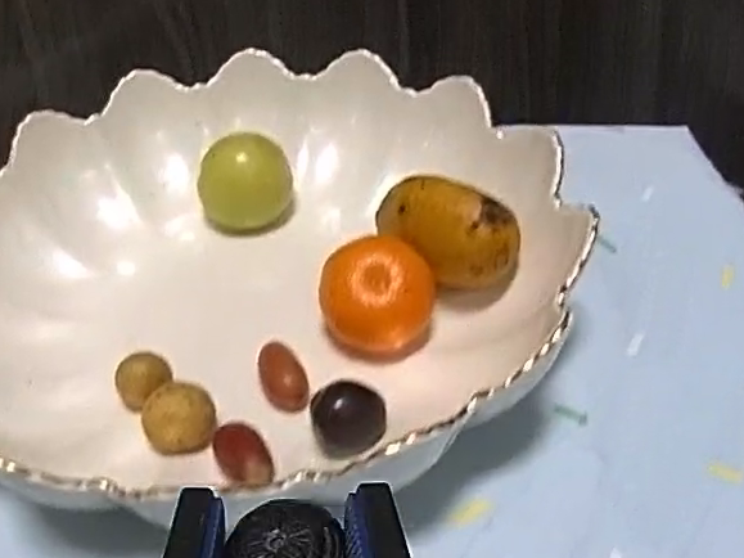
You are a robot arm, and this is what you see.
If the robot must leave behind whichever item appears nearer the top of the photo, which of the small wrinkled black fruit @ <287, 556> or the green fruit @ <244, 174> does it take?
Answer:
the small wrinkled black fruit
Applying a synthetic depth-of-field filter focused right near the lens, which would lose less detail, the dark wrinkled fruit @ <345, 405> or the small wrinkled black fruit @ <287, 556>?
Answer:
the small wrinkled black fruit
